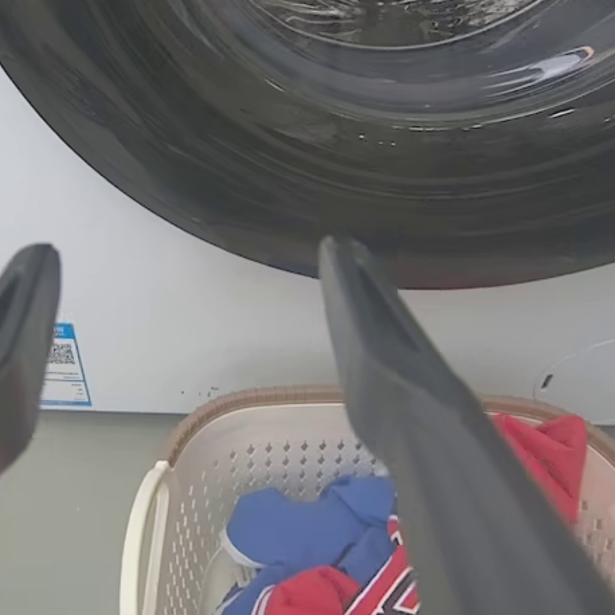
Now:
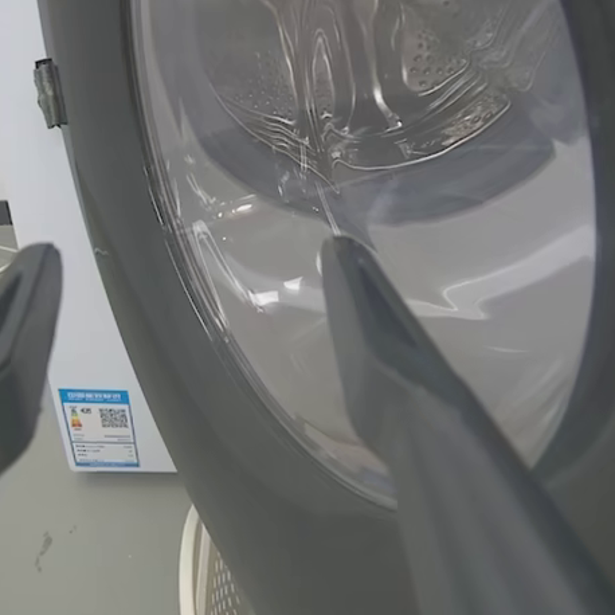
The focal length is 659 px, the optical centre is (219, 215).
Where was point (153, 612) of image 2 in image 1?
[101, 580]
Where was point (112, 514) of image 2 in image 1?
[57, 459]
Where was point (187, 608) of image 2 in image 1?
out of view
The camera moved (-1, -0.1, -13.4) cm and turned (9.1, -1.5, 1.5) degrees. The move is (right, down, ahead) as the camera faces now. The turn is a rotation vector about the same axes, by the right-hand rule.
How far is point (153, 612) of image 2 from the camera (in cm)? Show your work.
In image 1: (101, 580)
Lens distortion: small
Without the rotation = (101, 580) rotated by (-9.1, 1.5, -1.5) degrees = (119, 732)
Parallax in y = 732 - 612 = 120 px
Pixels from centre = 732 - 215 = 517 px
Depth = (focal length * move down - pixels from centre * move ahead) / parallax = (659 * (-0.1) - 517 * (-13.4)) / 120 = (-65.9 - (-6927.8)) / 120 = 6861.9 / 120 = 57.2 cm
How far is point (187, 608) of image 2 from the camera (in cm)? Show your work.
In image 1: out of view, so can't triangulate
Depth ~ 41.5 cm
